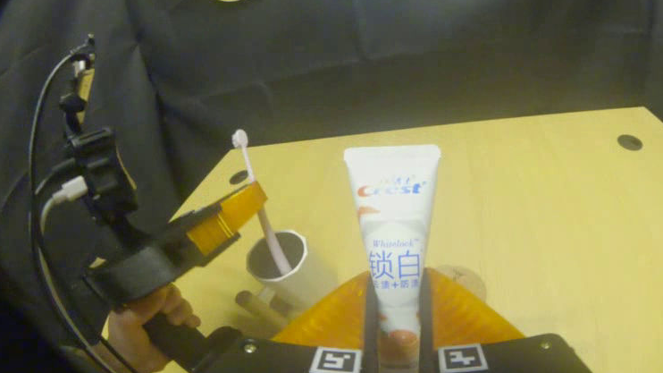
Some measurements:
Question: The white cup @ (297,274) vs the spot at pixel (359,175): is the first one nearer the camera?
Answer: nope

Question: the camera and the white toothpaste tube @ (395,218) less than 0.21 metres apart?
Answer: yep

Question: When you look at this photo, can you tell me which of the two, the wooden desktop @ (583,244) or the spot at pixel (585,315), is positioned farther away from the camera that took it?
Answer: the wooden desktop @ (583,244)

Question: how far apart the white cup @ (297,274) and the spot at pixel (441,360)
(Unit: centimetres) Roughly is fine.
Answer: 22 centimetres

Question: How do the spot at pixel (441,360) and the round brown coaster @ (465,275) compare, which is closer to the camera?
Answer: the spot at pixel (441,360)

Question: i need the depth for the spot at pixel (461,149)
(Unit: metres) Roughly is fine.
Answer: 0.50 metres

